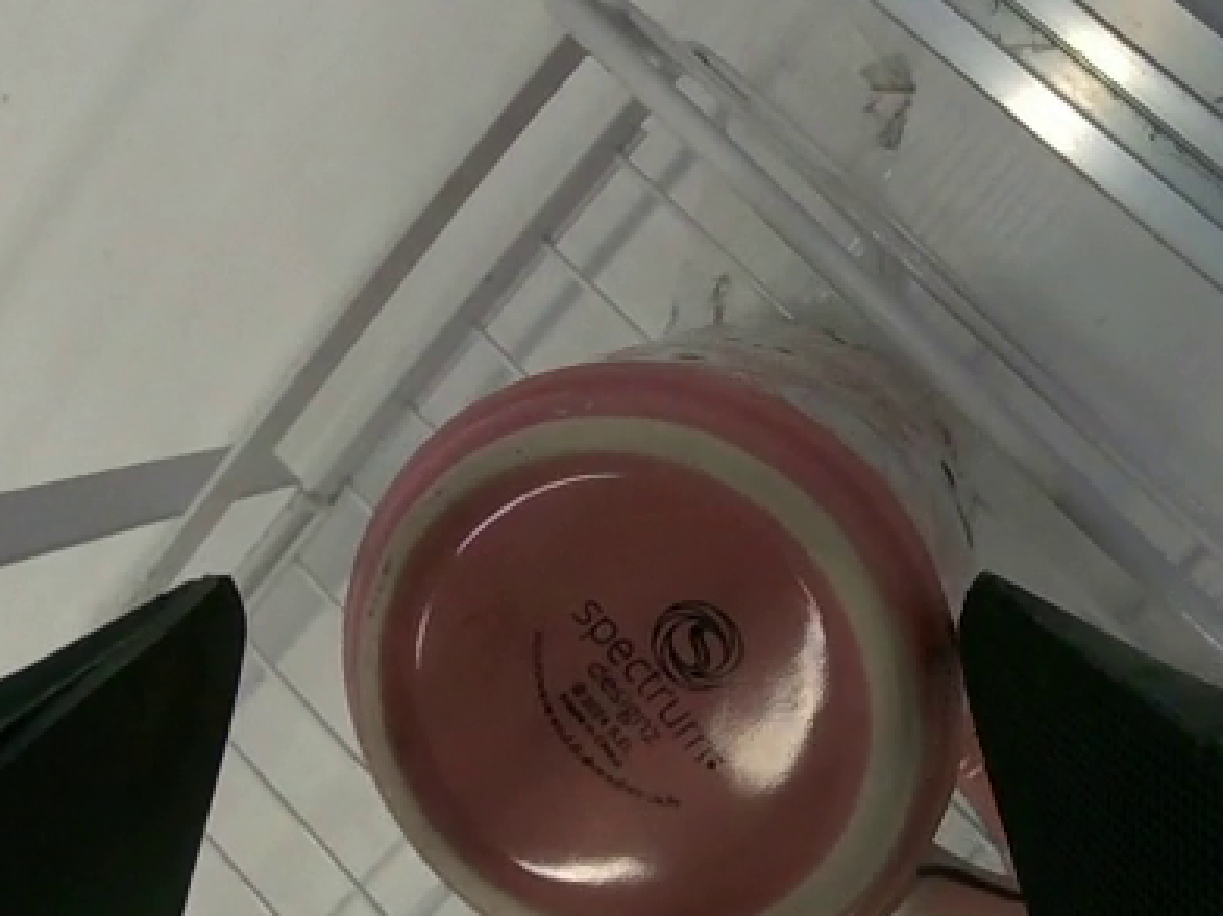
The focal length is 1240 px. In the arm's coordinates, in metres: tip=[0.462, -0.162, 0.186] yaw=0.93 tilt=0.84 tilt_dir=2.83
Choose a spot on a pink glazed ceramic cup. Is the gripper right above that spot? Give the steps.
Pink glazed ceramic cup: at (658, 708)
Going straight down, the gripper lands at: (619, 533)
Gap right in the picture ≈ 0.005 m
Gap up in the picture ≈ -0.023 m
Picture right, in the arm's axes = (cos(yaw), sin(yaw)) = (cos(0.93), sin(0.93)) = (0.598, 0.802)
Picture up, in the arm's axes = (-sin(yaw), cos(yaw)) = (-0.802, 0.598)
Move = gap right * picture right + gap up * picture up = 0.005 * (0.598, 0.802) + (-0.023) * (-0.802, 0.598) = (0.021, -0.010) m
Target = tip + move = (0.462, -0.162) + (0.021, -0.010) = (0.483, -0.172) m
Length of the move = sqrt(0.021^2 + (-0.010)^2) = 0.023 m
Lined up (within 0.02 m)? 0.023 >= 0.02, so no
